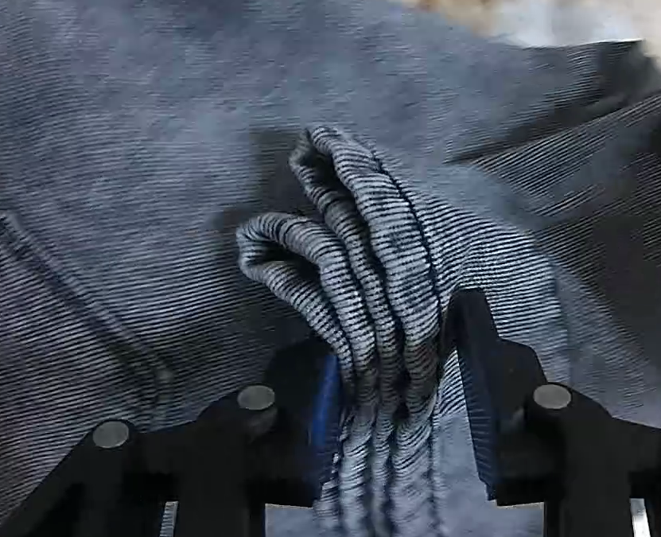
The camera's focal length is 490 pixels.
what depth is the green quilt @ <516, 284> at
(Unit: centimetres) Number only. no green quilt visible
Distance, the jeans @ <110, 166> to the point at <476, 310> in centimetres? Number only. 9.7
